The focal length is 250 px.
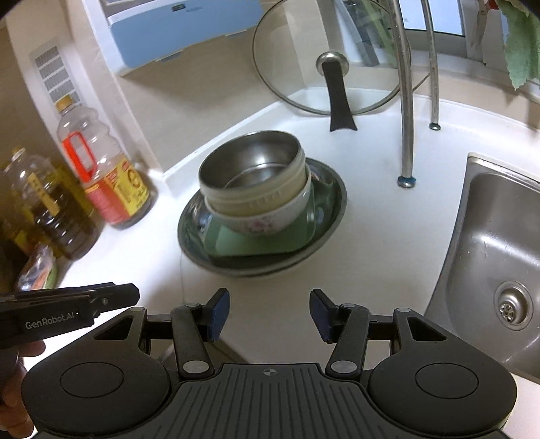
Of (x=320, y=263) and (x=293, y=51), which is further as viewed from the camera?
(x=293, y=51)

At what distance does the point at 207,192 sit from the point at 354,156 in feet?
0.946

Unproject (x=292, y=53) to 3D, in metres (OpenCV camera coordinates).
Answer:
(0.065, -0.479, 0.546)

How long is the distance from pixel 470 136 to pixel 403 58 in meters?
0.321

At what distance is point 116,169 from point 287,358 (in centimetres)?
41.5

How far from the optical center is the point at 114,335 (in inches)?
2.72

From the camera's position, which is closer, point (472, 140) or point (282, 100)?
point (472, 140)

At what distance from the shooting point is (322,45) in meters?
0.497

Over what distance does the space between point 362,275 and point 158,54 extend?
404mm

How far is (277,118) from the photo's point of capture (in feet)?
1.899

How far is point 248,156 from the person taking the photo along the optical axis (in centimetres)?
29.6

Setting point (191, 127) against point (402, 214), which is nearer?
point (402, 214)

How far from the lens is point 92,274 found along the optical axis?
1.277ft

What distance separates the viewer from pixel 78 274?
0.407 meters

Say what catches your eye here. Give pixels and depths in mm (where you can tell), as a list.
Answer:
- floral white bowl [267, 222]: 249 mm
- green plate [243, 243]: 298 mm
- steel bowl [257, 158]: 297 mm
- round steel dish [338, 199]: 280 mm
- glass lid [304, 60]
- steel sink [489, 236]

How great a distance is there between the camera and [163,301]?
0.991 feet

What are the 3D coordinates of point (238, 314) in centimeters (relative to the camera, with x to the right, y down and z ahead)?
(-3.2, 8.6, 26.2)

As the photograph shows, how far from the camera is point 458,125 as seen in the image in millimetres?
398
